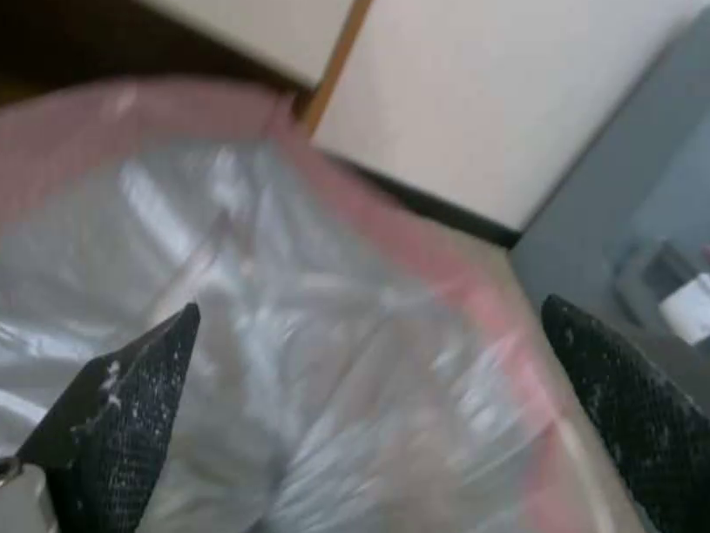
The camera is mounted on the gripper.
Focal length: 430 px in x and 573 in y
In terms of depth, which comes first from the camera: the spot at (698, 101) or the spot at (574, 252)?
spot at (698, 101)
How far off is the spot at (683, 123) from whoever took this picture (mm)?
544
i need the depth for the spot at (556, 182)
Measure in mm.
697
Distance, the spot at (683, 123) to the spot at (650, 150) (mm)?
40
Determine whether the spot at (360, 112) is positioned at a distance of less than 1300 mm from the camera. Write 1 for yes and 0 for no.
1
